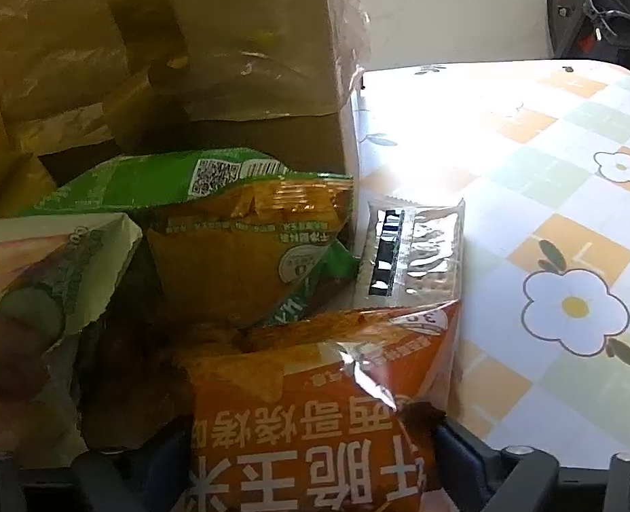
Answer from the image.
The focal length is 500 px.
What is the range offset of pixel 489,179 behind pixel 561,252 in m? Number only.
0.054
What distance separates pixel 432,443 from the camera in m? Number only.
0.117
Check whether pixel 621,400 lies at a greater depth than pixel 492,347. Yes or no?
no
